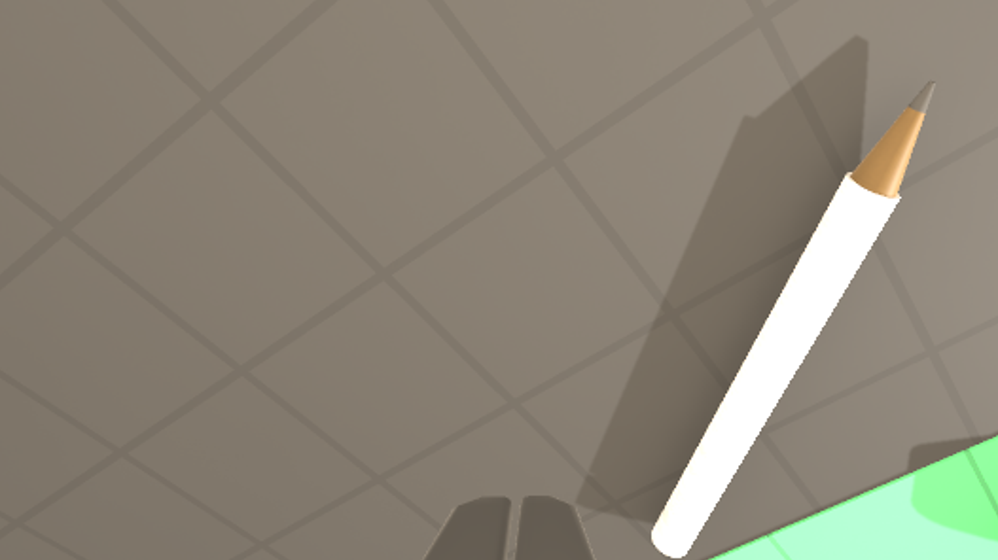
What's the sideways correction so the jaws line up with the surface at (80, 511)?
(a) 12.3cm left
(b) 12.3cm right
Answer:
(a)
Need the vertical delta between the gripper's pointing axis and the surface at (80, 511) in end-effector coordinates.
(a) 7.6cm up
(b) 7.6cm down
Answer:
(b)
how much left or right till im lined up with the pen
(a) 5.0cm right
(b) 5.0cm left
Answer:
(a)
left or right to line up w/ the surface at (106, 500)?
(a) left
(b) right
Answer:
(a)
Tell me the along-axis distance from the gripper's tips to the pen.
(a) 2.9cm
(b) 0.6cm
(c) 6.3cm
(d) 1.3cm
Answer:
(c)
